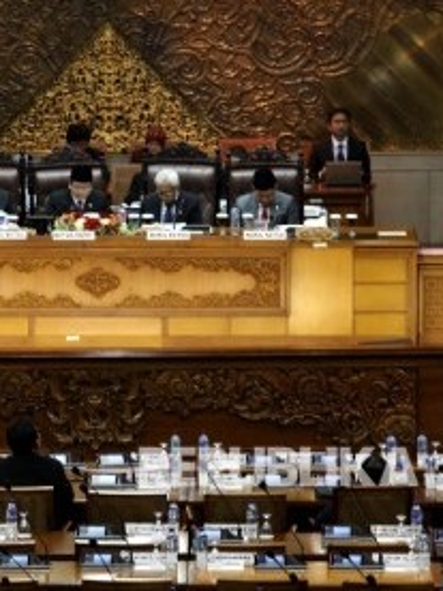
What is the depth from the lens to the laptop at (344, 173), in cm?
2520.3
